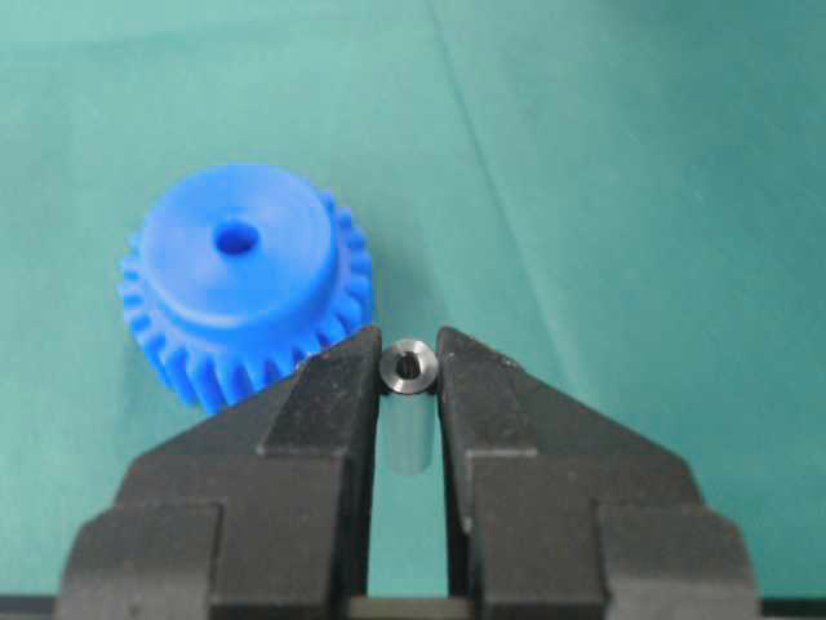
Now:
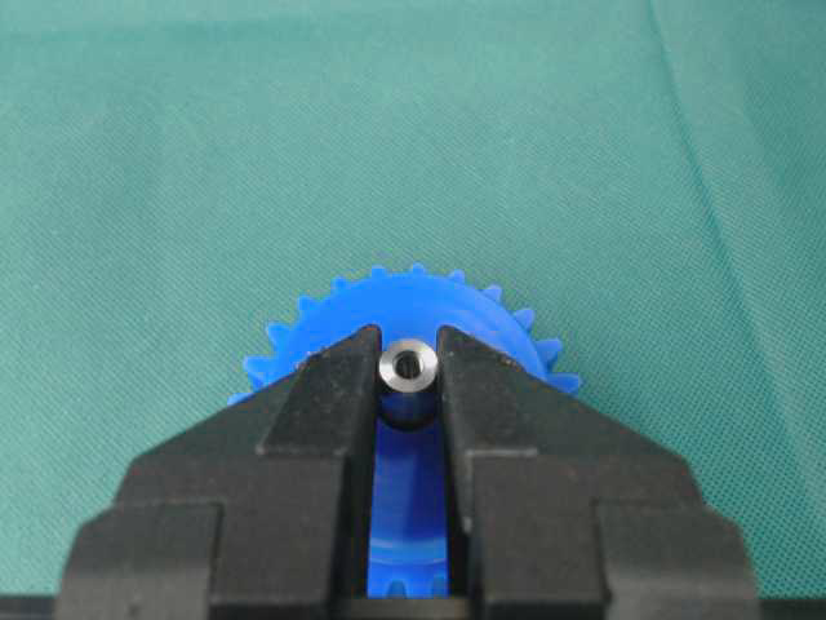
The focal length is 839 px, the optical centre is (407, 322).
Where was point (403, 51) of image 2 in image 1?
[252, 48]
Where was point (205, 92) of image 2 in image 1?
[106, 86]
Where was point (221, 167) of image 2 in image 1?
[119, 135]
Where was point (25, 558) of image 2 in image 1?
out of view
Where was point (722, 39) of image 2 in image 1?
[486, 25]
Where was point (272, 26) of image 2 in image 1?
[155, 39]
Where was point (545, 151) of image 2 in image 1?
[357, 107]
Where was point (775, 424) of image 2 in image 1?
[519, 267]
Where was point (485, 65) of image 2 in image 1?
[313, 54]
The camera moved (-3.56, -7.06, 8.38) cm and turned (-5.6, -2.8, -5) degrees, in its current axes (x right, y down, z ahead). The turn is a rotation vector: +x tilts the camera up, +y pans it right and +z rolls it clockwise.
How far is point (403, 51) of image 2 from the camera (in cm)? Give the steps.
In image 1: (252, 48)
Lens distortion: small
Without the rotation = (252, 48) rotated by (5.6, 2.8, 5) degrees = (318, -55)
Parallax in y = -55 - 51 = -106 px
Pixels from centre = -55 - 322 = -377 px
Depth = (focal length * move down - pixels from centre * move ahead) / parallax = (839 * (-7.06) - (-377) * 8.38) / (-106) = (-5923.34 - (-3159.26)) / (-106) = -2764.08 / (-106) = 26.1 cm
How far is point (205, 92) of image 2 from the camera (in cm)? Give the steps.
In image 1: (106, 86)
Lens distortion: small
Without the rotation = (106, 86) rotated by (5.6, 2.8, 5) degrees = (168, -25)
Parallax in y = -25 - 92 = -117 px
Pixels from centre = -25 - 322 = -347 px
Depth = (focal length * move down - pixels from centre * move ahead) / parallax = (839 * (-7.06) - (-347) * 8.38) / (-117) = (-5923.34 - (-2907.86)) / (-117) = -3015.48 / (-117) = 25.8 cm
